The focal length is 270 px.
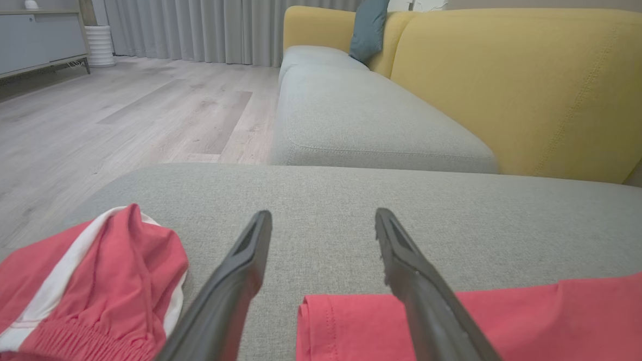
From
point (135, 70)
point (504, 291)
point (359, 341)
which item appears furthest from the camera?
point (135, 70)

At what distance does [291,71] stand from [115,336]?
4.332 ft

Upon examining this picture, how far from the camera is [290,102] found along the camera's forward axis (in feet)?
2.732

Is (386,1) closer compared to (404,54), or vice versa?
(404,54)

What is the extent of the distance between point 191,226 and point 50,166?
1.200m

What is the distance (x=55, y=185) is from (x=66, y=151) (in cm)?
29.9

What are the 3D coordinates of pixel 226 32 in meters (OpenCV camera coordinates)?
(-1.149, -1.795, 3.266)

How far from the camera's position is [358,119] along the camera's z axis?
677 millimetres

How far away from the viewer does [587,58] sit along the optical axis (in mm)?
518

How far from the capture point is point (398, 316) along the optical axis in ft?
0.618

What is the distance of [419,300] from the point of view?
2.66 inches

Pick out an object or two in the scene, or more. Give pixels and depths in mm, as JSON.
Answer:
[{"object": "teal pillow", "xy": [369, 25], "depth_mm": 1699}, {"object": "yellow sofa", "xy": [517, 85], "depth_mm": 667}, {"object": "garment", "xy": [517, 323], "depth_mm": 177}]

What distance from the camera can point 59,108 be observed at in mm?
1556

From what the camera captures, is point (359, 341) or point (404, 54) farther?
point (404, 54)

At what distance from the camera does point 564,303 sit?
185 mm

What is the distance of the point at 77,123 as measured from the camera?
1.384 metres

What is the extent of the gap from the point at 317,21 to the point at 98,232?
2.782 metres

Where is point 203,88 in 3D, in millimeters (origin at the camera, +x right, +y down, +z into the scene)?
(-981, -765, 2239)
